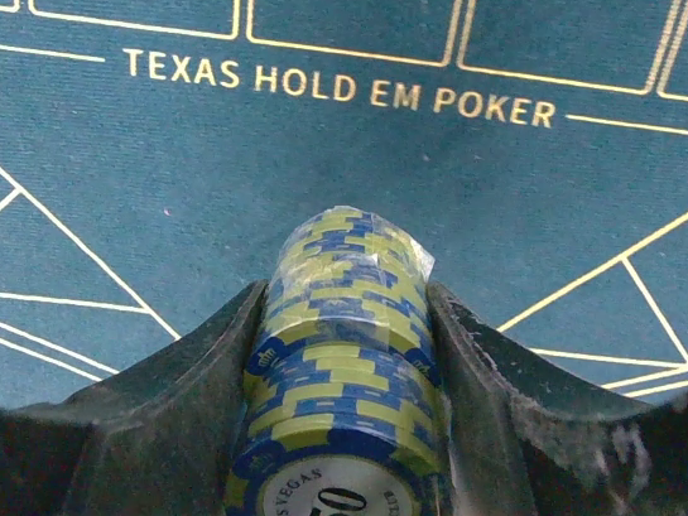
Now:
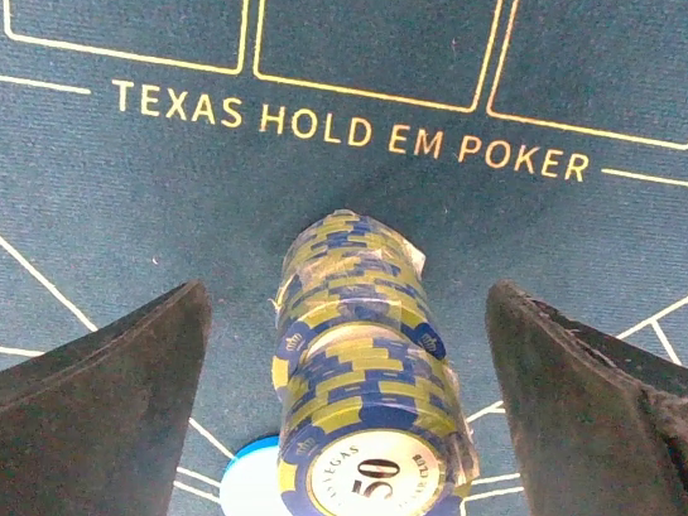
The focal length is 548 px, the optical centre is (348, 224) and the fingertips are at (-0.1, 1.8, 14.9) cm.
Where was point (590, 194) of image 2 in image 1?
[557, 139]
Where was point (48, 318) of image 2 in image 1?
[75, 268]
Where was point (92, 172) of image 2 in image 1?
[109, 133]
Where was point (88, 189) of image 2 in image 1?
[106, 149]
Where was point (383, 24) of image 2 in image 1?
out of view
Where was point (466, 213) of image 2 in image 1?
[444, 161]
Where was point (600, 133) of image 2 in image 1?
[563, 81]
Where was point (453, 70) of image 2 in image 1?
[425, 27]
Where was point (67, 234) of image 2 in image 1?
[89, 190]
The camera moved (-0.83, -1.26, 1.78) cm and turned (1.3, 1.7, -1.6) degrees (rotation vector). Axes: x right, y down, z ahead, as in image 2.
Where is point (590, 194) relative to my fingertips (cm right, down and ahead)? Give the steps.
Match in image 1: (557, 139)
Lens distortion: small
Corrected for the turn = (557, 139) rotated by (-1.3, -1.7, 1.6) degrees = (540, 158)
Shift in x = 540 − 590 = -50 px
Pixels from centre = 540 − 348 = 192 px
Depth = (focal length × move right − pixels from centre × move ahead) ÷ shift = (548 × (-0.83) − 192 × 1.78) ÷ (-50) = (-454.84 − 341.76) ÷ (-50) = -796.6 ÷ (-50) = 15.9 cm
Right of the camera = (x − centre x) × depth ÷ focal length = (590 − 348) × 15.9 ÷ 548 = 7.0 cm
Down from the camera = (y − centre y) × depth ÷ focal length = (194 − 224) × 15.9 ÷ 548 = -0.9 cm
From the fingertips = (right, down, depth) − fingertips = (7.0, -0.9, 15.9) − (-0.1, 1.8, 14.9) = (7.1, -2.7, 1.0) cm
Between the fingers? no
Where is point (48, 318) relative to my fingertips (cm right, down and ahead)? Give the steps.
Match in image 1: (75, 268)
Lens distortion: small
Corrected for the turn = (75, 268) rotated by (-1.3, -1.7, 1.6) degrees = (53, 273)
Shift in y = 273 − 318 = -45 px
Pixels from centre = 273 − 224 = 49 px
Depth = (focal length × move down − pixels from centre × move ahead) ÷ shift = (548 × (-1.26) − 49 × 1.78) ÷ (-45) = (-690.48 − 87.22) ÷ (-45) = -777.7 ÷ (-45) = 17.3 cm
Right of the camera = (x − centre x) × depth ÷ focal length = (48 − 348) × 17.3 ÷ 548 = -9.5 cm
Down from the camera = (y − centre y) × depth ÷ focal length = (318 − 224) × 17.3 ÷ 548 = 3.0 cm
From the fingertips = (right, down, depth) − fingertips = (-9.5, 3.0, 17.3) − (-0.1, 1.8, 14.9) = (-9.4, 1.2, 2.4) cm
Between the fingers? no
